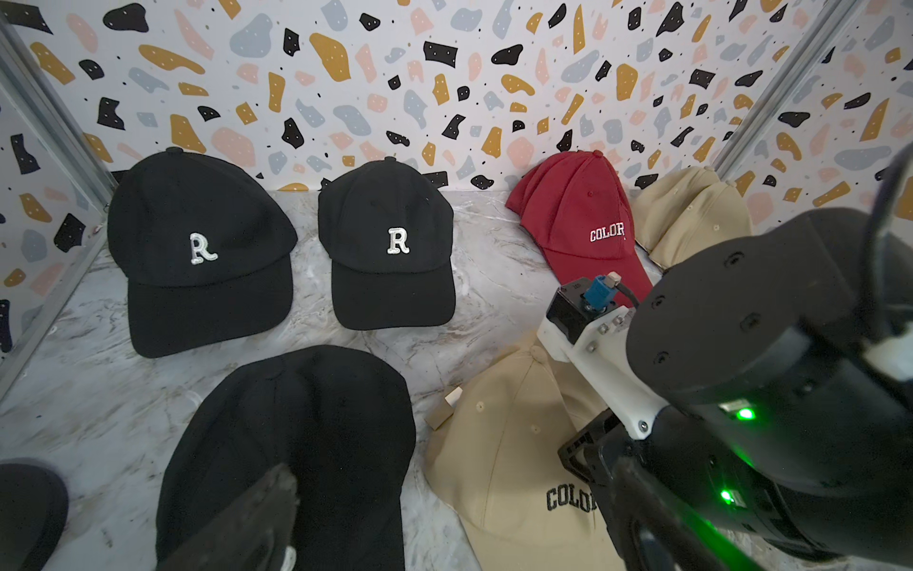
Q1. If the black cap at (201, 234) were perfectly sharp in this shot, would any blur on the corner tan cap at (528, 510) come from it being in front of the focus or behind the focus?
A1. in front of the focus

Q2. Would a leftward swipe starting at the black cap at (201, 234), as seen by the camera, head toward the corner tan cap at (528, 510)?
A2. no

Q3. If someone meant to list the corner tan cap at (528, 510) and the black cap at (201, 234) from right to left but mistakenly went left to right, which would they name first, the corner tan cap at (528, 510) or the black cap at (201, 234)?
A3. the black cap

Q4. If the camera were focused on the corner tan cap at (528, 510), would switching to the black cap at (201, 234) mean focusing nearer?
A4. no

